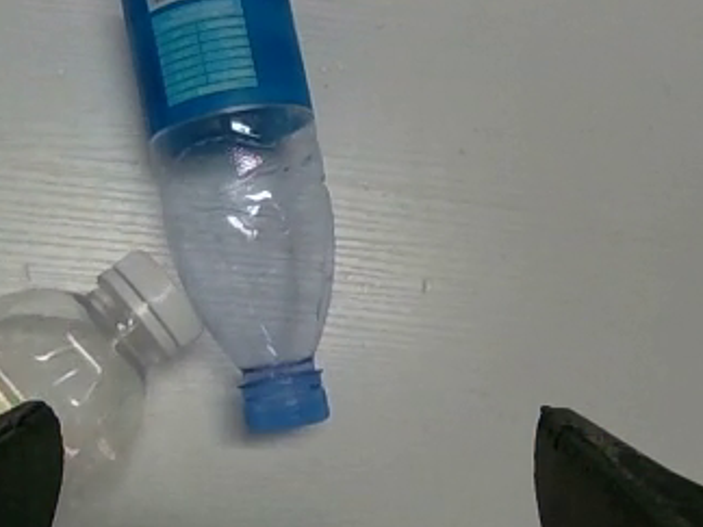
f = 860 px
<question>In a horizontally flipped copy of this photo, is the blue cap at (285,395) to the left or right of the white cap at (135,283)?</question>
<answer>Left</answer>
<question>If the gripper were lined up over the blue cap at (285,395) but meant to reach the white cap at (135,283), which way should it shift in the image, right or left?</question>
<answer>Left</answer>
